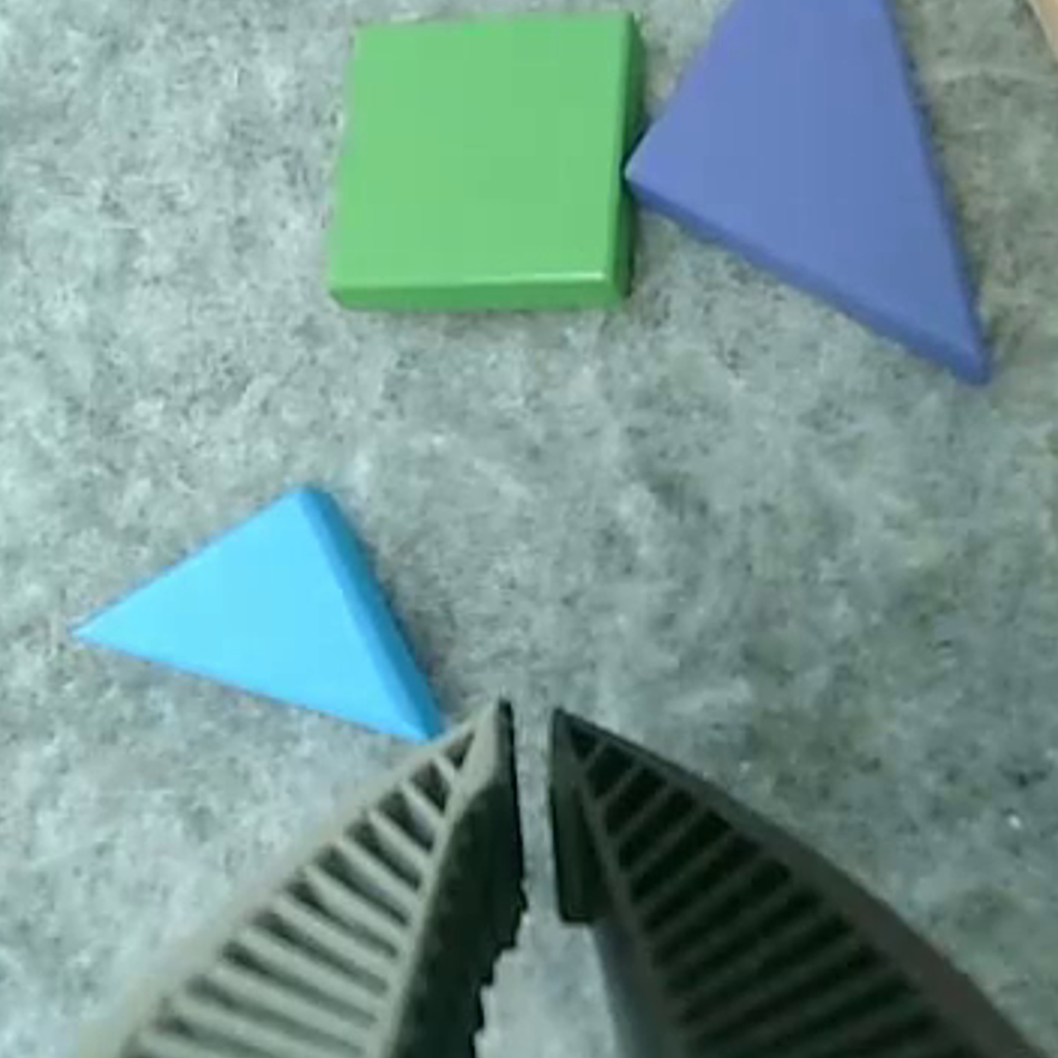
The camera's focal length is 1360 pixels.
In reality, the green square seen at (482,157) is 1.5 in wide.
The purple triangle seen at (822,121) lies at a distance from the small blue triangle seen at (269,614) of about 3.5 in.
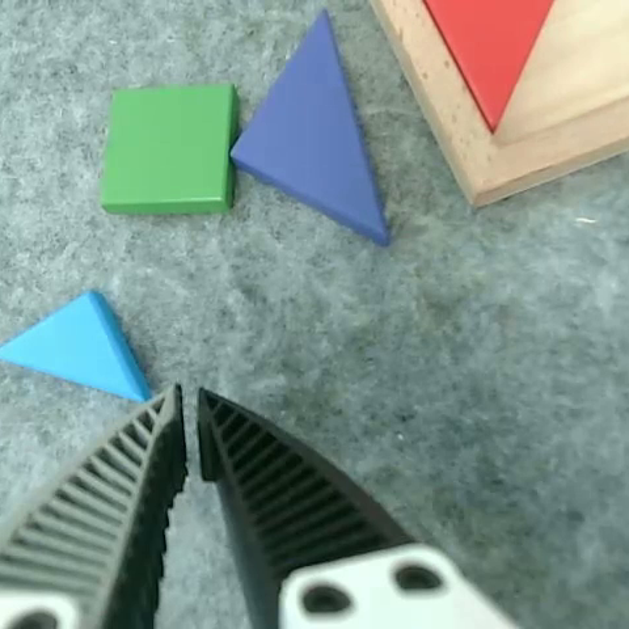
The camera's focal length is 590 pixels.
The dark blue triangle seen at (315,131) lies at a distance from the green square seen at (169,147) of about 1.7 in.
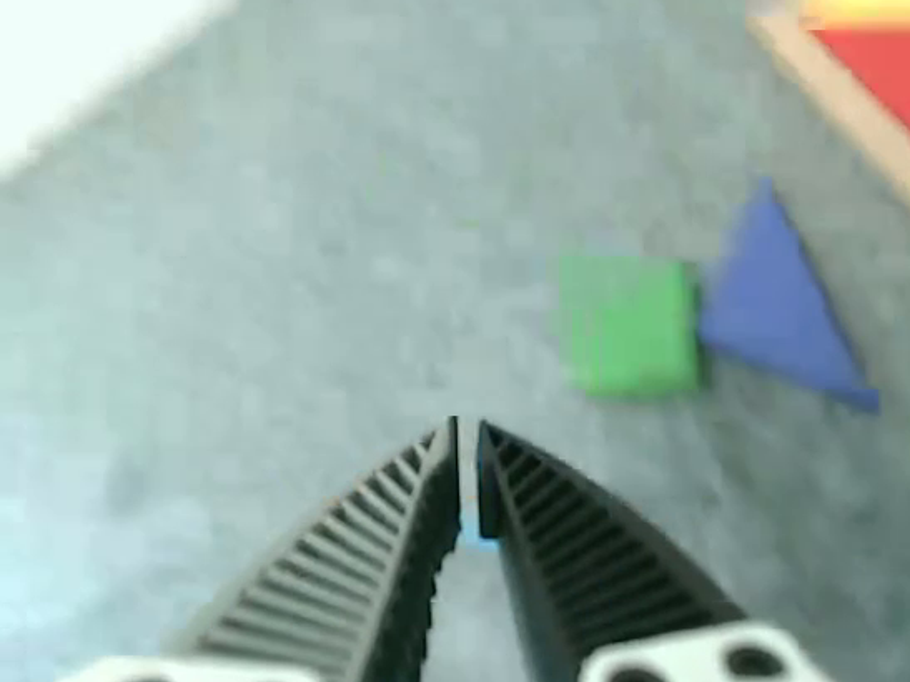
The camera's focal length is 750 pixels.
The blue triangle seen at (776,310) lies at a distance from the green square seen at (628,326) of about 1.5 in.
